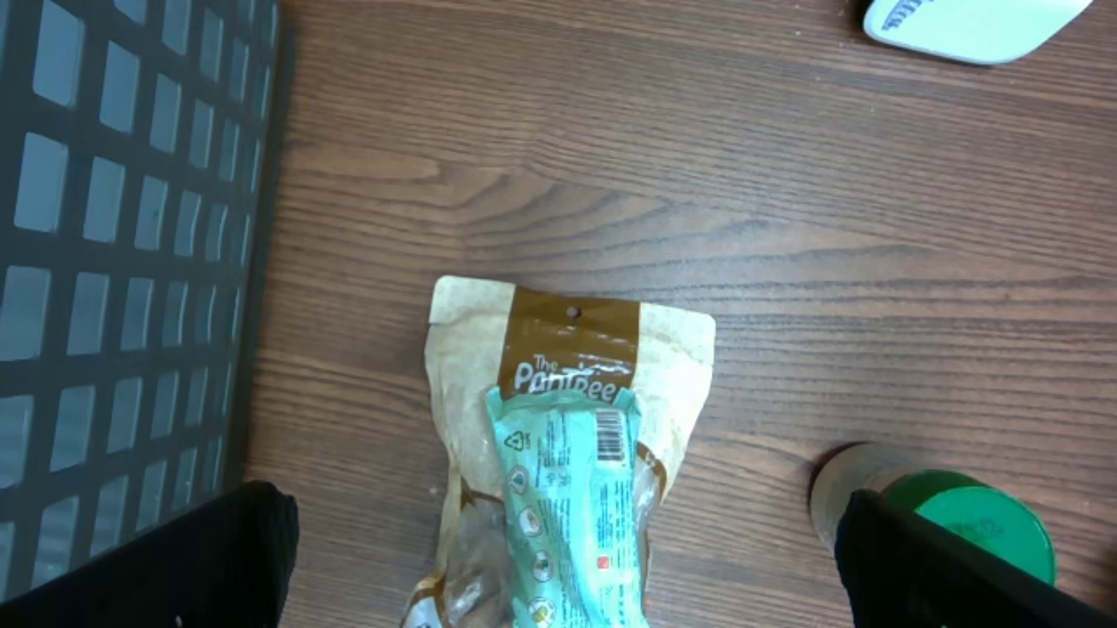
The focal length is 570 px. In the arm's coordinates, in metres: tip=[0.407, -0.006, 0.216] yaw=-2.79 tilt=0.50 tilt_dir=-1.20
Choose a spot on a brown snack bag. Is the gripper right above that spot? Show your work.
Brown snack bag: at (526, 341)
Spot straight below the gripper: (560, 399)
Offset right in the image ≈ -0.018 m
Offset up in the image ≈ 0.028 m
Image right, in the arm's axes = (cos(yaw), sin(yaw)) = (cos(-2.79), sin(-2.79)) = (-0.939, -0.344)
Image up, in the arm's axes = (-sin(yaw), cos(yaw)) = (0.344, -0.939)
Move = offset right × image right + offset up × image up = -0.018 × (-0.939, -0.344) + 0.028 × (0.344, -0.939) = (0.027, -0.020) m
Target = tip + move = (0.407, -0.006) + (0.027, -0.020) = (0.434, -0.026) m
Distance to move = √(0.027² + (-0.020)²) = 0.034 m
Lined up (within 0.02 m)? 0.034 ≥ 0.02, so no
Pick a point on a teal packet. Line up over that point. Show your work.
Teal packet: at (564, 433)
Spot straight below the gripper: (560, 399)
Offset right in the image ≈ 0.002 m
Offset up in the image ≈ -0.016 m
Image right, in the arm's axes = (cos(yaw), sin(yaw)) = (cos(-2.79), sin(-2.79)) = (-0.939, -0.344)
Image up, in the arm's axes = (-sin(yaw), cos(yaw)) = (0.344, -0.939)
Move = offset right × image right + offset up × image up = 0.002 × (-0.939, -0.344) + (-0.016) × (0.344, -0.939) = (-0.007, 0.014) m
Target = tip + move = (0.407, -0.006) + (-0.007, 0.014) = (0.400, 0.008) m
Distance to move = √((-0.007)² + 0.014²) = 0.016 m
Already lined up (within 0.02 m)? 0.016 < 0.02, so yes
